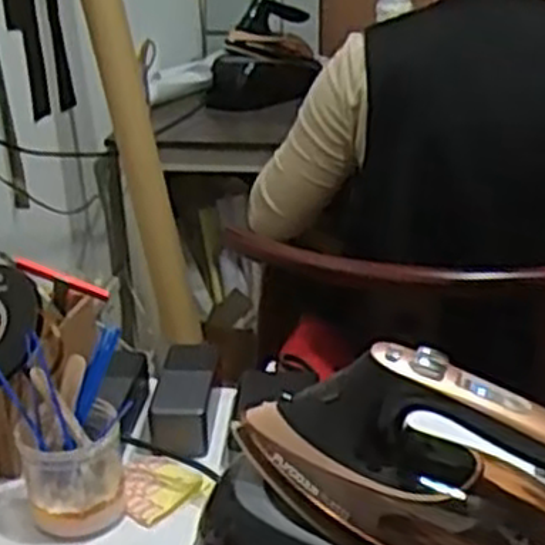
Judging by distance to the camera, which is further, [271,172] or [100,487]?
[271,172]

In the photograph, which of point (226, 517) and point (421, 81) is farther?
point (421, 81)

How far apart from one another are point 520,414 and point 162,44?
1.604 metres

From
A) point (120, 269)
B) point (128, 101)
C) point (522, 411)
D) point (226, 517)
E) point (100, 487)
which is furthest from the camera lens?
point (120, 269)

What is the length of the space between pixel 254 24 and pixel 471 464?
133.7cm

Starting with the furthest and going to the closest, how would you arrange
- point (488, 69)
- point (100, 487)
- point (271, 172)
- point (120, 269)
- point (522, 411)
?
point (120, 269) > point (271, 172) > point (488, 69) > point (100, 487) > point (522, 411)

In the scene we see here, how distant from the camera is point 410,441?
25.17 inches

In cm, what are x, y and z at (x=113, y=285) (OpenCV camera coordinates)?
(-31.4, 2.5, 187.4)

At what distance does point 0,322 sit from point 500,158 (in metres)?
0.671

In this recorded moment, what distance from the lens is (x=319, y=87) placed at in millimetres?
1271

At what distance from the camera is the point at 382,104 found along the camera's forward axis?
4.080ft

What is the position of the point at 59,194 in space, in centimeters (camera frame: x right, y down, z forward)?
(-35.9, -13.2, 160.1)

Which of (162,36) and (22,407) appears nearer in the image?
(22,407)

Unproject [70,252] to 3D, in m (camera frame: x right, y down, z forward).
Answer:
(-0.364, -0.036, 1.714)

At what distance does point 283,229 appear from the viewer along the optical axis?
1346 millimetres

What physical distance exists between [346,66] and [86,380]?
0.627 m

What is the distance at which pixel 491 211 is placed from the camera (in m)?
1.202

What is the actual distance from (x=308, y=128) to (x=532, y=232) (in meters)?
0.323

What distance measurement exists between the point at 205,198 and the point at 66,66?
0.483 meters

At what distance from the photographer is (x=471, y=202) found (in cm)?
120.7

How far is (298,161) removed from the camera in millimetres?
1317

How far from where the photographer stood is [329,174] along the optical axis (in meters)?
1.304

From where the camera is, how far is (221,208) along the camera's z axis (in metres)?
1.998
